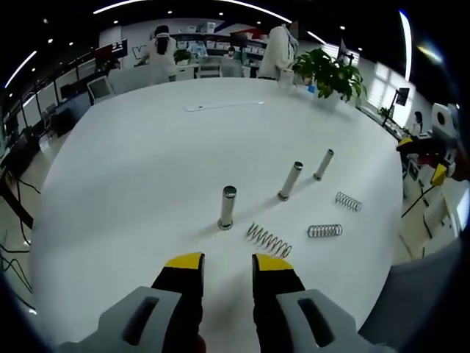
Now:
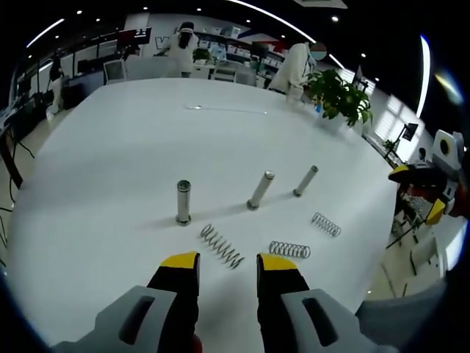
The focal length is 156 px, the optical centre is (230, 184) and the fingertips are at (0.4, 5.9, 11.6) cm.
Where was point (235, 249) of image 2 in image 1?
[282, 240]
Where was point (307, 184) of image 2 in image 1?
[325, 167]
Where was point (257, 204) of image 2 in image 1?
[287, 194]
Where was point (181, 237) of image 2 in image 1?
[228, 240]
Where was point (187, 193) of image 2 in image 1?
[233, 198]
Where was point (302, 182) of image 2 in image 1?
[321, 165]
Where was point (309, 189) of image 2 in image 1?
[327, 171]
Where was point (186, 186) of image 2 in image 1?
[233, 191]
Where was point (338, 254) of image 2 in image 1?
[363, 226]
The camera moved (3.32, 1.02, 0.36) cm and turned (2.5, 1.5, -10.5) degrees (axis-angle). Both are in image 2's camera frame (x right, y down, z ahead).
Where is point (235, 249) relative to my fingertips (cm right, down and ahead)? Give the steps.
Same point in image 1: (282, 240)
Lens distortion: too large to triangulate
Estimated depth ≈ 15.7 cm
Right of the camera ≈ 0.5 cm
Down from the camera ≈ 7.0 cm
Offset = (right, down, depth) - fingertips = (0.5, 7.0, 15.7) - (0.4, 5.9, 11.6) = (0.1, 1.1, 4.1) cm
Would closing now pinch that exact spot? no
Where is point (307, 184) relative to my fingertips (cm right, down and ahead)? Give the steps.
Same point in image 1: (325, 167)
Lens distortion: too large to triangulate
Estimated depth ≈ 22.3 cm
Right of the camera ≈ 12.0 cm
Down from the camera ≈ 0.0 cm
Offset = (right, down, depth) - fingertips = (12.0, 0.0, 22.3) - (0.4, 5.9, 11.6) = (11.6, -5.9, 10.7) cm
Would closing now pinch that exact spot? no
